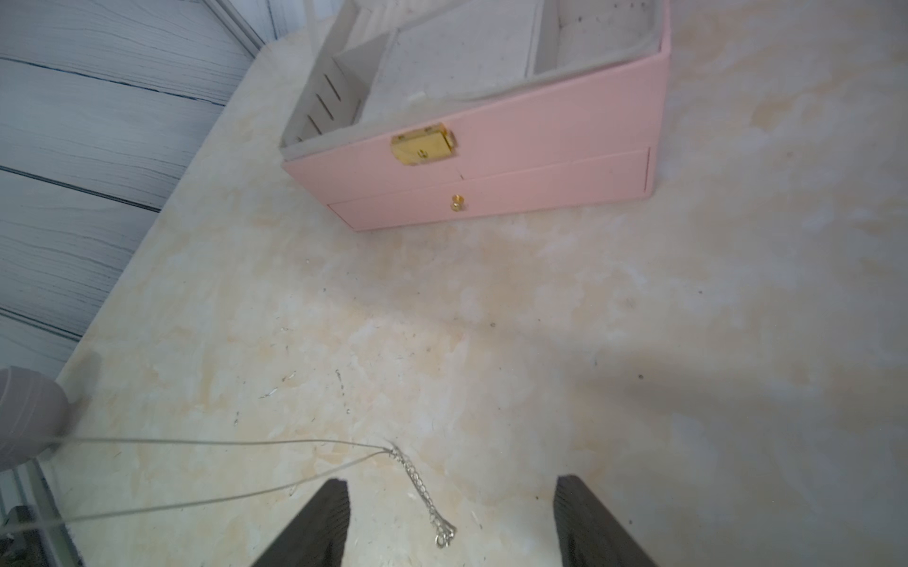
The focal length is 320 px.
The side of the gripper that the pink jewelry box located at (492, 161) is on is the right.
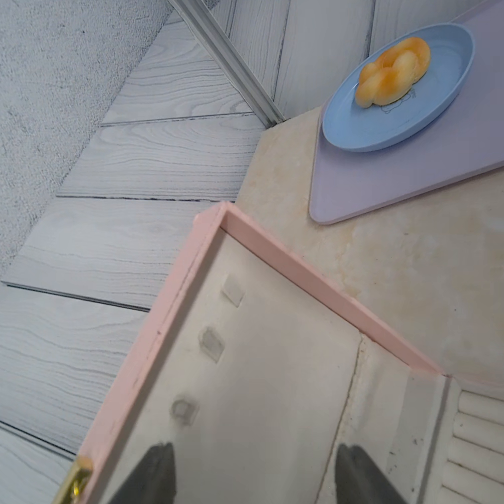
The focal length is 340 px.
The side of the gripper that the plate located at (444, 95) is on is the right.
